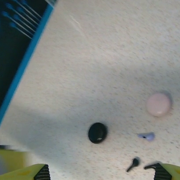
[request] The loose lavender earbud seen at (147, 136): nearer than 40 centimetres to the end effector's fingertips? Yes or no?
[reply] Yes
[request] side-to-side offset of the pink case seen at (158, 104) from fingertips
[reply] Right: 11.2 centimetres
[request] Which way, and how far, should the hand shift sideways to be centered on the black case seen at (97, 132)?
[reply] Left: 0.6 centimetres
